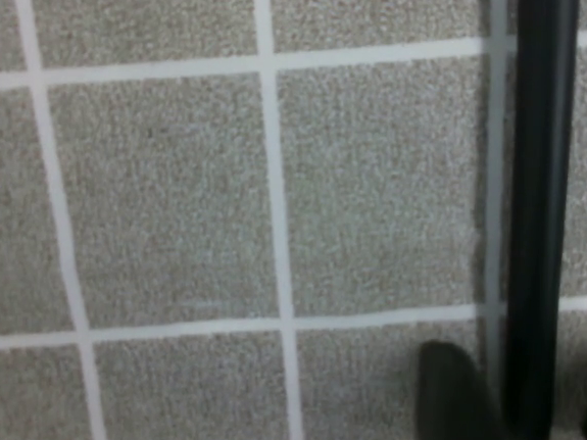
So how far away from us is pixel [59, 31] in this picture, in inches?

4.2 inches

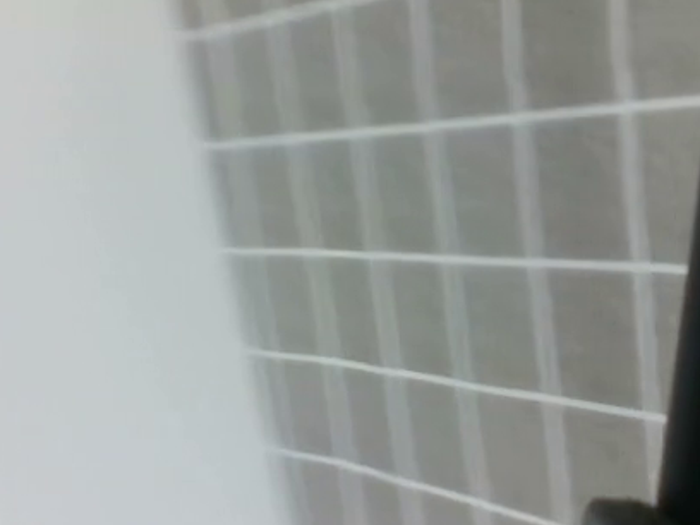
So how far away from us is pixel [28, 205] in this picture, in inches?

16.0 inches

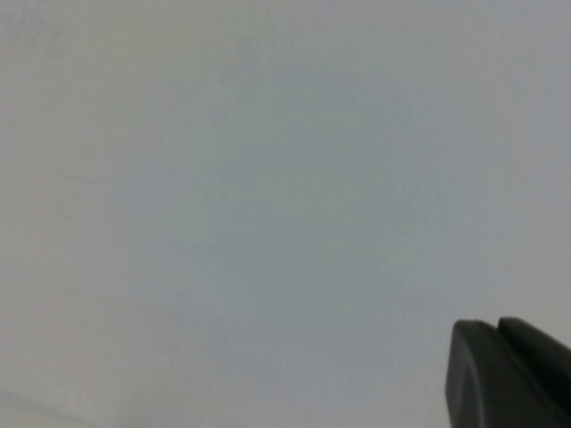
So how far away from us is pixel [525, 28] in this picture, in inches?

11.4 inches

